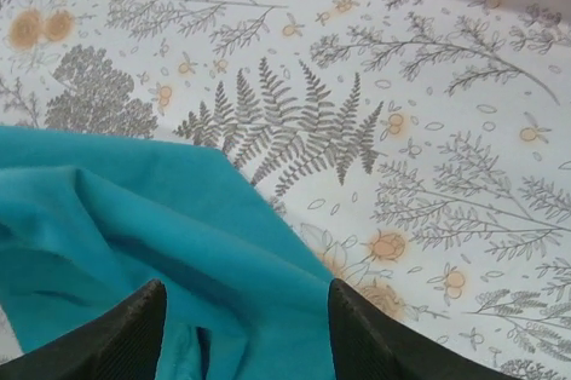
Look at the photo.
If arms enter from the left and right edges of the photo and the nearer arm always does the grasp, should the right arm take the teal cloth at [38, 216]?
Answer: no
To reach the bare floral table cloth at [431, 114] from the image centre, should the gripper move towards or away from the image's right edge?
Answer: towards
If the teal cloth at [38, 216] swapped spots with whatever lies at the centre of the frame, would the centre item head left or right?
Answer: left
